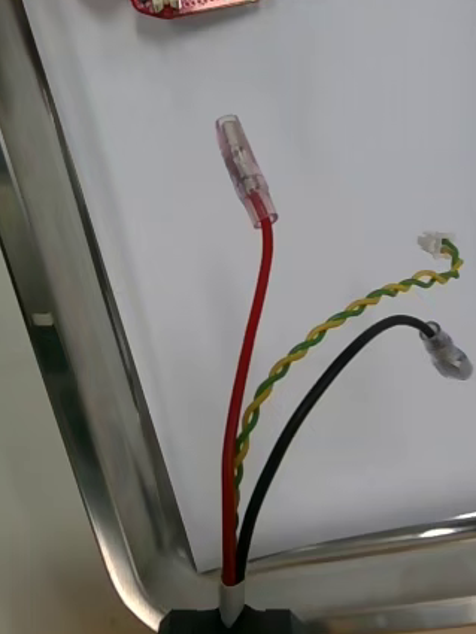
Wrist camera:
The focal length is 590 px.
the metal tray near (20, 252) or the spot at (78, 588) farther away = spot at (78, 588)
